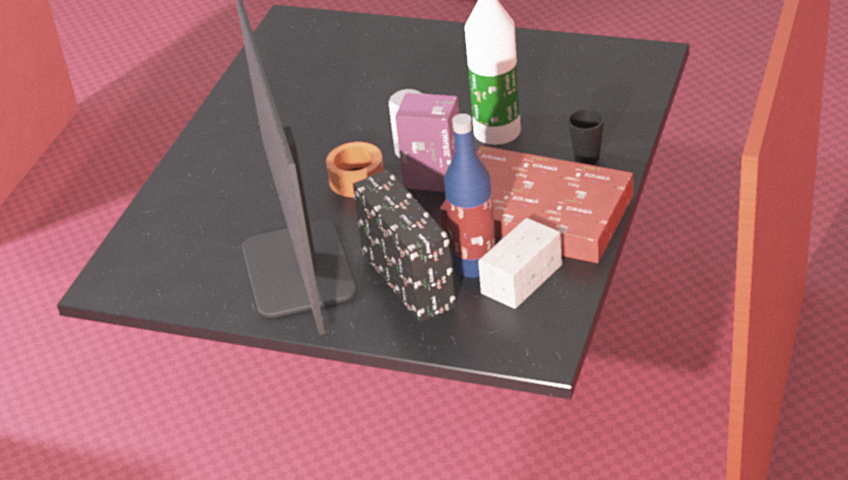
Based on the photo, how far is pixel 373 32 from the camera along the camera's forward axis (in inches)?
129.66

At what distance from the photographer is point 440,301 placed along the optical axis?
2.58 meters

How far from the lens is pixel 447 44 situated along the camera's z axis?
10.603 feet

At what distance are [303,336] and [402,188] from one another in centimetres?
29.5

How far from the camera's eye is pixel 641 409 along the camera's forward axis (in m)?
3.23

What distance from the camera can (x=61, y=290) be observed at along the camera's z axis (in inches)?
145.34

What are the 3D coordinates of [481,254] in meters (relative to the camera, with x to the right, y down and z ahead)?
(0.096, 0.024, 2.633)

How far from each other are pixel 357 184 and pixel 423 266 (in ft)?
0.68

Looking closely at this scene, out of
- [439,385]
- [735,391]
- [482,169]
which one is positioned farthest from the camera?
[439,385]

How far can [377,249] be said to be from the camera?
104.27 inches

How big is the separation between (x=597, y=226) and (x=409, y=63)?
708 mm

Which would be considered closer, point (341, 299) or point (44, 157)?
point (341, 299)

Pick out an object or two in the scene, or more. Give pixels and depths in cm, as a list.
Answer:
- box (520, 262): 256.9 cm

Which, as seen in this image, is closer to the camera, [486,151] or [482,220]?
[482,220]

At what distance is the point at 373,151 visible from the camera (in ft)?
9.47

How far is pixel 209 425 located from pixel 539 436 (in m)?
0.70

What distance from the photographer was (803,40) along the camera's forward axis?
2509mm

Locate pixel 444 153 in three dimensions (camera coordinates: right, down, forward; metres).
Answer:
(0.036, -0.154, 2.793)
